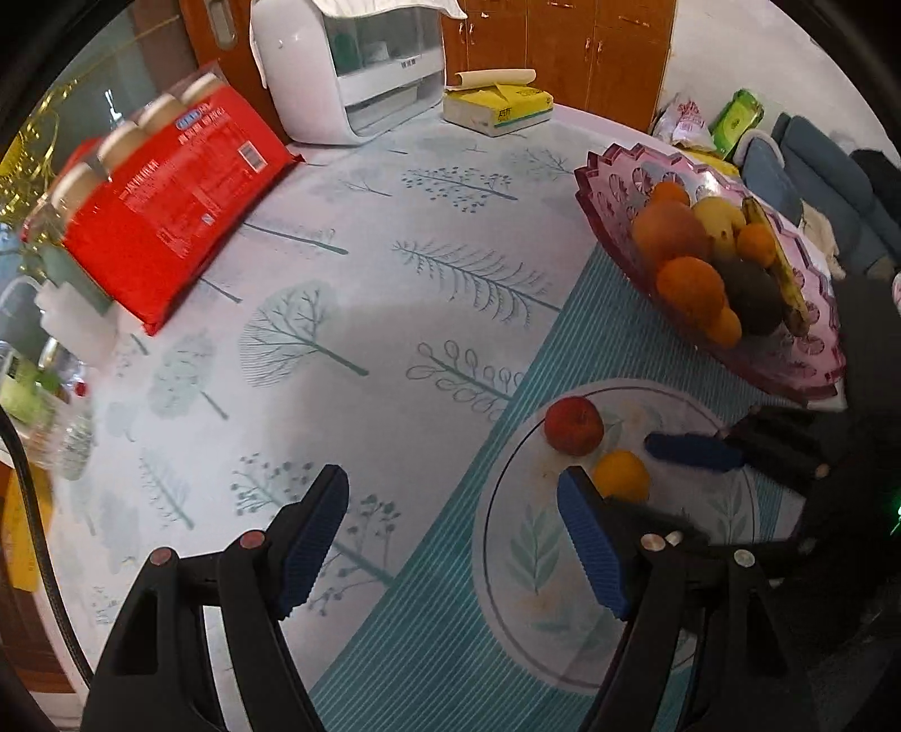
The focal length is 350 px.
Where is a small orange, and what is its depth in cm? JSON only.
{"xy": [690, 283], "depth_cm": 15.7}
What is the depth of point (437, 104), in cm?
44.9
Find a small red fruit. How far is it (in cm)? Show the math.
Pixel: (574, 425)
Endpoints: (574, 396), (574, 456)
Span in pixels = 456 - 396 = 60 px
True span ≈ 3.2 cm
Depth = focal length · true span / span in pixels = 350 · 3.2 / 60 = 18.7 cm
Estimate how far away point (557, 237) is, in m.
0.275
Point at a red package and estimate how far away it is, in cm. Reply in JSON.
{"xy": [226, 159], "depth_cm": 26.5}
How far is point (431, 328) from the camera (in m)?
0.238
